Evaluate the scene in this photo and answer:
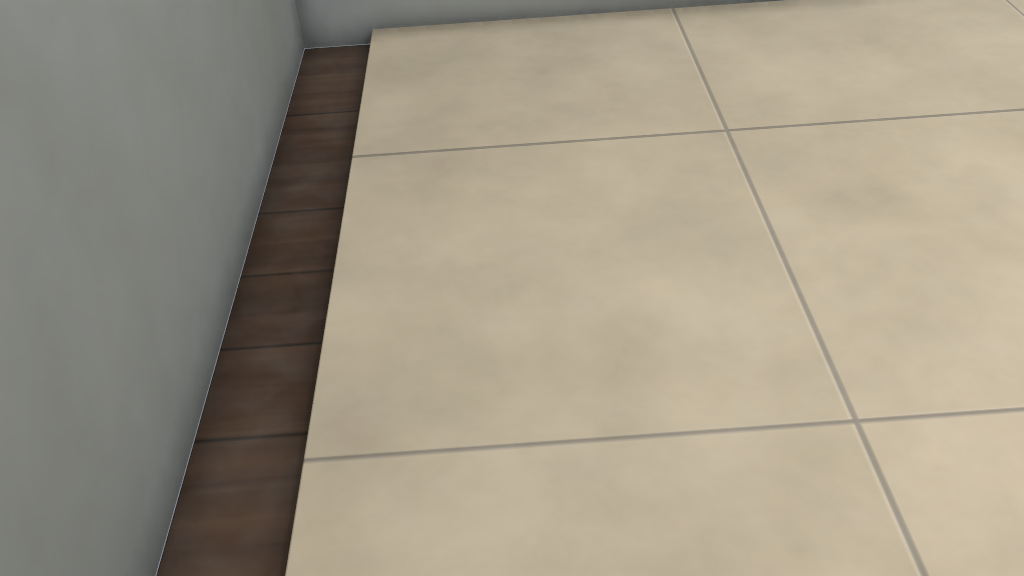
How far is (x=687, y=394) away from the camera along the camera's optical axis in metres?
0.773

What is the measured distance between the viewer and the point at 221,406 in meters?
0.822

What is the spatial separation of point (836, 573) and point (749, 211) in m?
0.423

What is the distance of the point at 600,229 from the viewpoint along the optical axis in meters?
0.956

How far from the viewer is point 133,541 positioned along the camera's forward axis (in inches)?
25.88

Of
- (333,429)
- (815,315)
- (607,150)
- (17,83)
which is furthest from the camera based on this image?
(607,150)

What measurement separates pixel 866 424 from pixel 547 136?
0.513 metres

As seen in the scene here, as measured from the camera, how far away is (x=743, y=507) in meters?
0.683

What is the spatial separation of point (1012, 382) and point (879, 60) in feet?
1.879

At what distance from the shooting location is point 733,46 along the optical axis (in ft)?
4.130

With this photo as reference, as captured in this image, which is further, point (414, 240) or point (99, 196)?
point (414, 240)

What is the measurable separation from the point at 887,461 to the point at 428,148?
607 millimetres

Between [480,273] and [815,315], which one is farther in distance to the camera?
[480,273]

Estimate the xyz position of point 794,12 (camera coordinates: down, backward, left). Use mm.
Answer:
(-379, -1331, -389)

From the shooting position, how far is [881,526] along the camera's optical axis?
665 mm

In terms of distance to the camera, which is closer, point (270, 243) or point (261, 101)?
point (270, 243)

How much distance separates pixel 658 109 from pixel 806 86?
0.186 metres

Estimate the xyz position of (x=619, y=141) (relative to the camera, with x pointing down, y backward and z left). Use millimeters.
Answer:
(-165, -1086, -121)

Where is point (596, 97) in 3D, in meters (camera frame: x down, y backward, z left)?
(-0.231, -1.170, -0.102)

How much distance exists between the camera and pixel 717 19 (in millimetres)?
1327

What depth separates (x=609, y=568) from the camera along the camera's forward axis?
650 millimetres

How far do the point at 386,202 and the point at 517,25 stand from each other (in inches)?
17.88

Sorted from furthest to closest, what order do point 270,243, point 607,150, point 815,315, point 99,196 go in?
point 607,150
point 270,243
point 815,315
point 99,196
